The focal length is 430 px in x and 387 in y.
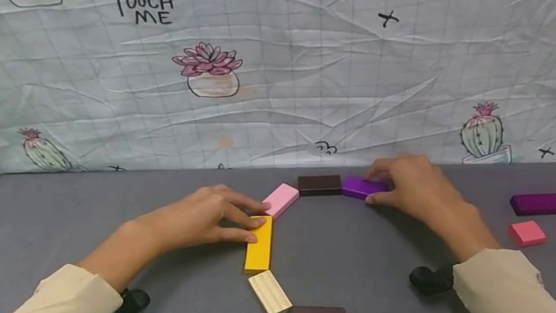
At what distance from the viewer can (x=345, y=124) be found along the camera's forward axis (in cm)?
60.8

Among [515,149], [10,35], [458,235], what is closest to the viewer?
[458,235]

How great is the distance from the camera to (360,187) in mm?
597

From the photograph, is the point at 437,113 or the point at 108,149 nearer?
the point at 437,113

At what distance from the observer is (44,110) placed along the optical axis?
599mm

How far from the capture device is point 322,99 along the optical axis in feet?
1.911

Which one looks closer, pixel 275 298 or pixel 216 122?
pixel 275 298

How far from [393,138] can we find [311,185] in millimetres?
138

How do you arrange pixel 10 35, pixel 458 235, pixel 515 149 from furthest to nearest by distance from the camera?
pixel 515 149 > pixel 10 35 > pixel 458 235

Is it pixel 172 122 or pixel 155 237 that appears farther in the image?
pixel 172 122

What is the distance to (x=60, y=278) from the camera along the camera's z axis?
1.254 ft

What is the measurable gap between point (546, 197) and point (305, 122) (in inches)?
13.45

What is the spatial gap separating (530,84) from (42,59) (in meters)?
0.608

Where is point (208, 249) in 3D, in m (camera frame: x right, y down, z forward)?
(-0.089, 0.130, 0.532)

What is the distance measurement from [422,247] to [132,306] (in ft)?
1.184

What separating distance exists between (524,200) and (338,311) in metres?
0.308

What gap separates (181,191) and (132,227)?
0.184 metres

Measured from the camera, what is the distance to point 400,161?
52.3 centimetres

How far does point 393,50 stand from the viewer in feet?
1.731

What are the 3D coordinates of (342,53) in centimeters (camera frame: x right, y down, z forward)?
(7.7, -13.3, 53.4)

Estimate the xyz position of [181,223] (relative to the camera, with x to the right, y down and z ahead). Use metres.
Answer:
(-0.107, 0.081, 0.467)

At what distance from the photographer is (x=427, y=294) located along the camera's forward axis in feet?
1.494

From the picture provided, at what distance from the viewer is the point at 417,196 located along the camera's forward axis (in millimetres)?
474
